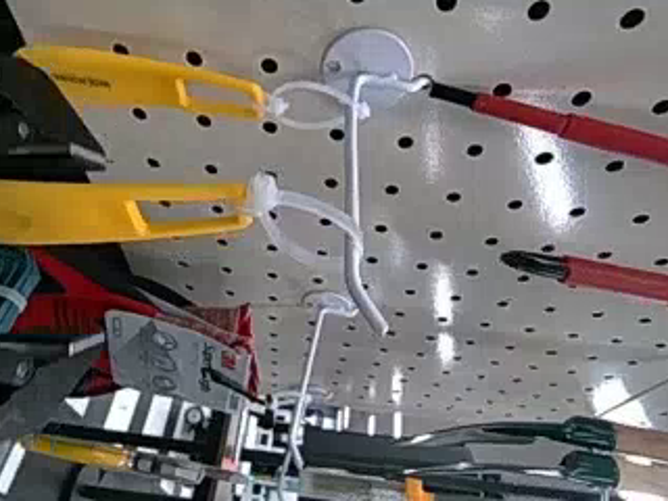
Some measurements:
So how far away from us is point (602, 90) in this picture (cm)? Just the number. 17.1
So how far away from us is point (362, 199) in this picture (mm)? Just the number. 225
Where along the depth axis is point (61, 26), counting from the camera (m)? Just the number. 0.158
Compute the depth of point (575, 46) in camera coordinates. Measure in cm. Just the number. 15.8
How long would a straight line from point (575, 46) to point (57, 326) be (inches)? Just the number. 11.1
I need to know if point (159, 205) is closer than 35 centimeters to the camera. yep
